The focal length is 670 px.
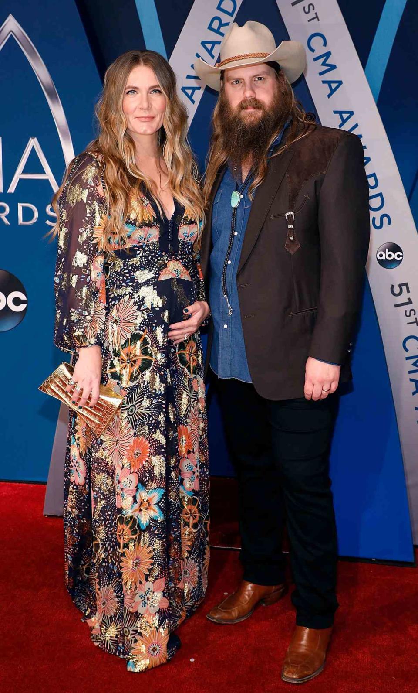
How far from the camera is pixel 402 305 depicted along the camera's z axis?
112 inches

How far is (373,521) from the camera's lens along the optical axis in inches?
113

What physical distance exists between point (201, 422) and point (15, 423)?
4.86 ft

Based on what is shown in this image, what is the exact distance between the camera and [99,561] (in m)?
2.29

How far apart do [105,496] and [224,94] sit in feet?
4.80

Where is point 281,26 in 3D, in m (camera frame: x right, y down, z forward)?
(0.30, -1.33, 2.80)

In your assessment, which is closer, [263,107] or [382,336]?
[263,107]

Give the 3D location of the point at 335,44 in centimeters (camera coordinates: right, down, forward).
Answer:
(52, -123, 274)

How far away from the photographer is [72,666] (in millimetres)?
2191

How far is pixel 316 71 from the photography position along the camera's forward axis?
2.75m

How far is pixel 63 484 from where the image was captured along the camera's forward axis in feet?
10.7

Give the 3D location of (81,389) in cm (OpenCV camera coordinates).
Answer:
(-41, 14, 215)

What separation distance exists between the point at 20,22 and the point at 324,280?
2095mm

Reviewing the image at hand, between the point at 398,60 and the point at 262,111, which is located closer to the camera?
the point at 262,111

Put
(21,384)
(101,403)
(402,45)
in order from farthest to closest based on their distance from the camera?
(21,384) > (402,45) > (101,403)

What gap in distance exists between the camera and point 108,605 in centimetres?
229

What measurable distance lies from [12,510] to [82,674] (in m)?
1.33

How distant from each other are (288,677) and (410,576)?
2.93 feet

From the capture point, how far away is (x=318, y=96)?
9.05ft

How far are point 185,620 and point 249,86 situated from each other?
1907 millimetres

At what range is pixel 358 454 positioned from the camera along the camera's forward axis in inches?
113

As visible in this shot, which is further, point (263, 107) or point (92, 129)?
point (92, 129)

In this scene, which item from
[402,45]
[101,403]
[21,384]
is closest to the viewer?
[101,403]
